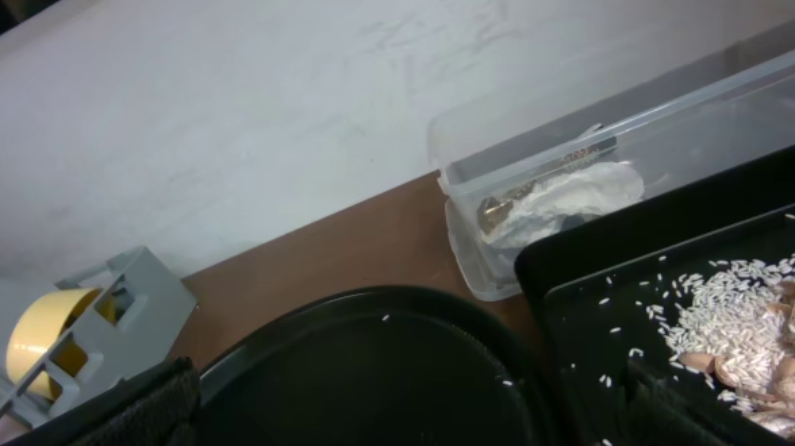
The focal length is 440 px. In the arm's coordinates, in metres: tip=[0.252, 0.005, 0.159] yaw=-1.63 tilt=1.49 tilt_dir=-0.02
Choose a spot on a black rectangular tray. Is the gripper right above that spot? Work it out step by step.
Black rectangular tray: pixel (719, 219)
Where the gripper would land: below the picture
Error right in the picture ≈ 0.174 m
Error up in the picture ≈ 0.210 m
Picture right, in the arm's axes = (cos(yaw), sin(yaw)) = (cos(-1.63), sin(-1.63)) = (-0.059, -0.998)
Picture up, in the arm's axes = (-sin(yaw), cos(yaw)) = (0.998, -0.059)
Move = error right · picture right + error up · picture up = 0.174 · (-0.059, -0.998) + 0.210 · (0.998, -0.059) = (0.199, -0.186) m
Goal = tip + move = (0.252, 0.005) + (0.199, -0.186) = (0.451, -0.181) m
Length of the move = √(0.199² + (-0.186)²) = 0.272 m
Lined up (within 0.02 m)? 0.272 ≥ 0.02, so no
